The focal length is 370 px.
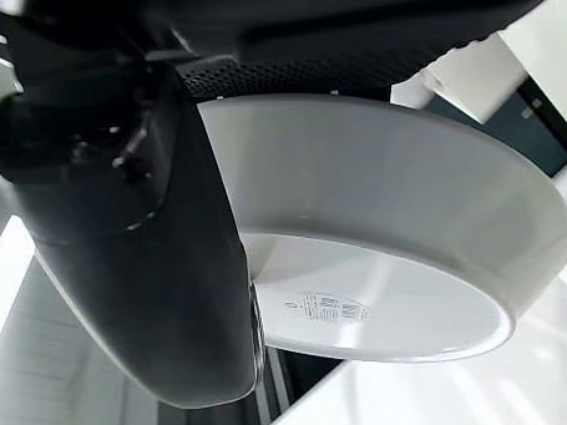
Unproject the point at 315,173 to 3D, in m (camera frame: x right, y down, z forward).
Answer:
(0.008, -0.010, 0.098)

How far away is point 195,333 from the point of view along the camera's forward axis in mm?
66

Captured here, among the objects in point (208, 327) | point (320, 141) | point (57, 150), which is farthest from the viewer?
point (320, 141)

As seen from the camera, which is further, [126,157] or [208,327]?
[208,327]

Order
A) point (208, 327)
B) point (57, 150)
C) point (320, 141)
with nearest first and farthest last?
point (57, 150) → point (208, 327) → point (320, 141)

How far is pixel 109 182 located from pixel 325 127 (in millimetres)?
64

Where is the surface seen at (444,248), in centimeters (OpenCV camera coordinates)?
(4.5, 1.0, 10.5)

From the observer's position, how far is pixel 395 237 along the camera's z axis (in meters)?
0.100

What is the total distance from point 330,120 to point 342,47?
4.3 cm

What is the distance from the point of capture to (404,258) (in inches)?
4.06

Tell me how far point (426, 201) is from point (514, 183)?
0.099 ft

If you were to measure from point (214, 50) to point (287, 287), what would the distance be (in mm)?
118

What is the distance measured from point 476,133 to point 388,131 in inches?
1.06

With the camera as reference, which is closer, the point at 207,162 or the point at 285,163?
the point at 207,162

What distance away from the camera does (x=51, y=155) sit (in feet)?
0.146

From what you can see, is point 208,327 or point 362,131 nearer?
point 208,327

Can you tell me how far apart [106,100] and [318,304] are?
140mm

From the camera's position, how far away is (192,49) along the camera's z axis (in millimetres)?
53

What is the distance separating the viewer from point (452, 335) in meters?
0.161

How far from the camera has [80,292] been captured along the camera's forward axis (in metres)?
0.057

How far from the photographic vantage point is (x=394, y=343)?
18.5 cm

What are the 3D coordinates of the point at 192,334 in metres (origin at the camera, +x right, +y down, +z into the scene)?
(-0.016, 0.022, 0.066)

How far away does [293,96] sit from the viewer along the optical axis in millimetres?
98
